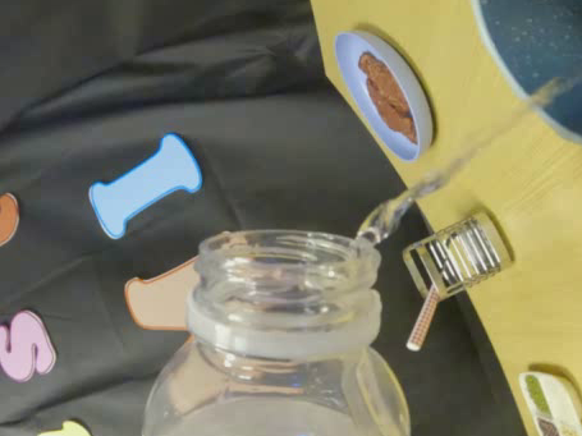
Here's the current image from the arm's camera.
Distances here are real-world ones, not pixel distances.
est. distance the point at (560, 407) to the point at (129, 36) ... 1213 mm
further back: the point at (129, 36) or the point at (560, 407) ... The point at (129, 36)
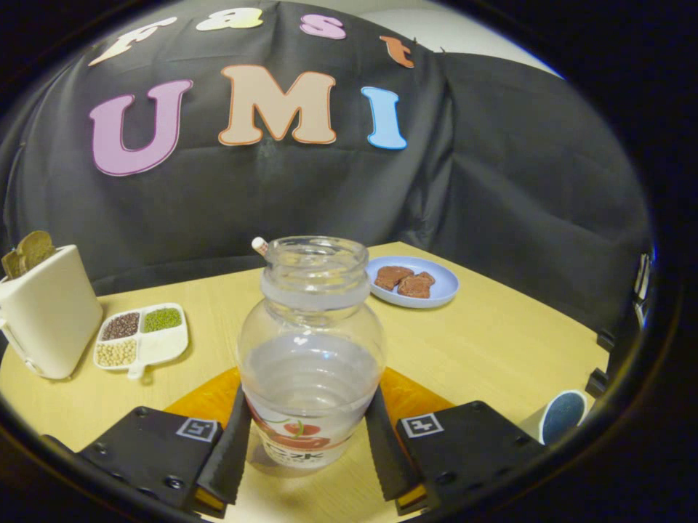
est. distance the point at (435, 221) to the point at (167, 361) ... 966 mm
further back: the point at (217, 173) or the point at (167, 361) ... The point at (217, 173)
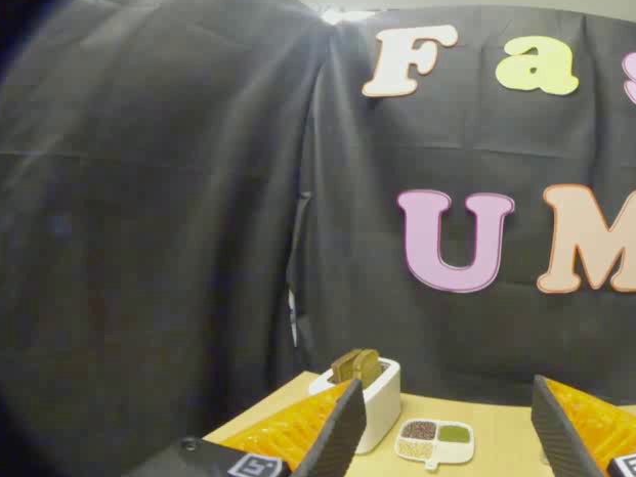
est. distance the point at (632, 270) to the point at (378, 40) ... 1069 mm
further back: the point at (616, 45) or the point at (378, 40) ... The point at (378, 40)
